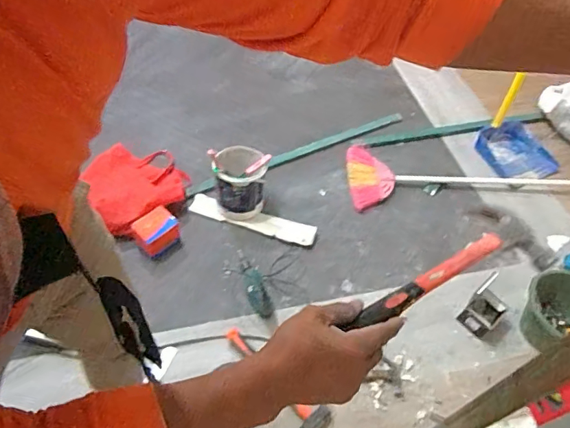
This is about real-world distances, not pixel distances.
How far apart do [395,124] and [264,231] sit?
819 millimetres

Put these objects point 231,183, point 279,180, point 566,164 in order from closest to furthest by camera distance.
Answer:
point 231,183, point 279,180, point 566,164

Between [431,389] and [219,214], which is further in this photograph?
[219,214]

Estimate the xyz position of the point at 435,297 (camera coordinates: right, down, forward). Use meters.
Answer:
(0.487, 0.270, 1.484)

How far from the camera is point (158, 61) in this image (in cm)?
206.5

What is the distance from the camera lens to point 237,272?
1470 mm

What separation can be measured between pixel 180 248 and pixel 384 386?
2.540 feet

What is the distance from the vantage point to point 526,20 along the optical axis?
36.4 cm

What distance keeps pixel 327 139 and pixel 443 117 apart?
55.5 cm

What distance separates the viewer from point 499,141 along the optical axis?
1.92m

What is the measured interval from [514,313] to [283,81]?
1.29 m

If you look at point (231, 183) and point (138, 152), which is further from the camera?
point (138, 152)

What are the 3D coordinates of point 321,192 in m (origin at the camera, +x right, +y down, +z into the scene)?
(0.137, -0.080, 1.703)

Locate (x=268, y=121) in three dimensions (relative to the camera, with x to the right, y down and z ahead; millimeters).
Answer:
(-72, -391, 1924)

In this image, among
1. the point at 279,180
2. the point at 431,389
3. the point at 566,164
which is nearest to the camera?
the point at 431,389

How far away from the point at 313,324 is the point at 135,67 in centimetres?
189.8

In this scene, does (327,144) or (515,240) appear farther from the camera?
(327,144)

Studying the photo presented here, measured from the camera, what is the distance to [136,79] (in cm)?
200.9

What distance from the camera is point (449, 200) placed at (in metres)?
1.72

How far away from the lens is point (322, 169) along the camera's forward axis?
1.77 metres

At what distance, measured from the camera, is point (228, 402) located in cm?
41.0

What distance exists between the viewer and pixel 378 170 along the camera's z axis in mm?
1733

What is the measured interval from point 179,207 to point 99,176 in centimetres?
30.8
